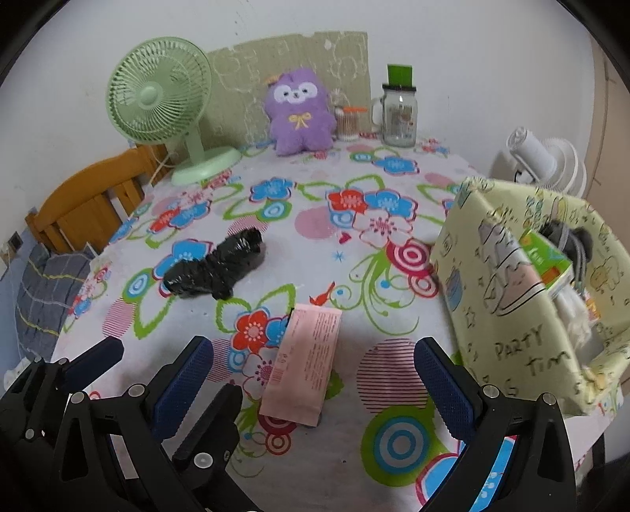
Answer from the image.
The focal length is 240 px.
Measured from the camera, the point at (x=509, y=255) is 9 cm away.
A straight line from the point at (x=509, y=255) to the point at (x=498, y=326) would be 4 cm long.
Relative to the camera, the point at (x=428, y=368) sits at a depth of 9 cm.
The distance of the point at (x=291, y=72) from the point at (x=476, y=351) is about 61 cm.
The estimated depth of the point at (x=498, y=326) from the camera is 10 cm.
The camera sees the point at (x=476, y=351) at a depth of 12 cm.
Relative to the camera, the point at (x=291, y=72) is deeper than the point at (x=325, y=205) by 12 cm.
